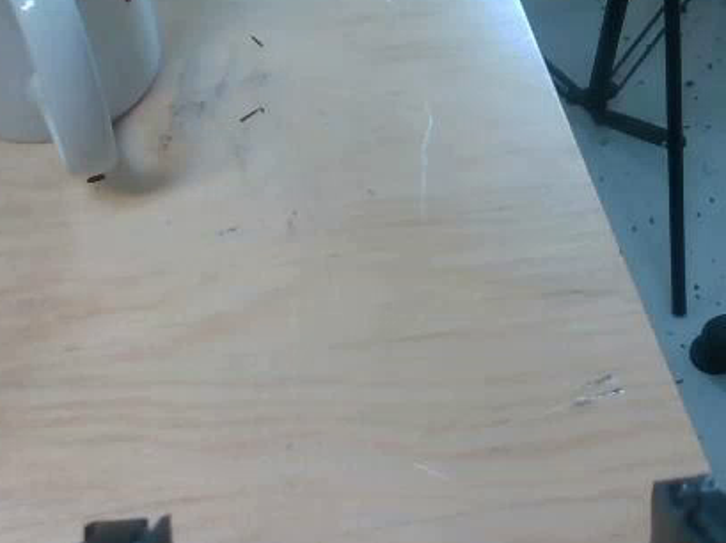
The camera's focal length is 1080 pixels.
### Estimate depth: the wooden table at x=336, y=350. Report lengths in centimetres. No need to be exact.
34

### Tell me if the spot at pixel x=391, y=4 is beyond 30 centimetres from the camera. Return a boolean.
True

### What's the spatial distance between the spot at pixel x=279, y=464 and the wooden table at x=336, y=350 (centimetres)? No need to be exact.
4

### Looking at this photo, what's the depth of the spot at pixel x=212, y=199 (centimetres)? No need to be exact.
37

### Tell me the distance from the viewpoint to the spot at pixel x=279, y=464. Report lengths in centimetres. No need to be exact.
31

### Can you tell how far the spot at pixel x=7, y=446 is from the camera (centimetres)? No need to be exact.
32

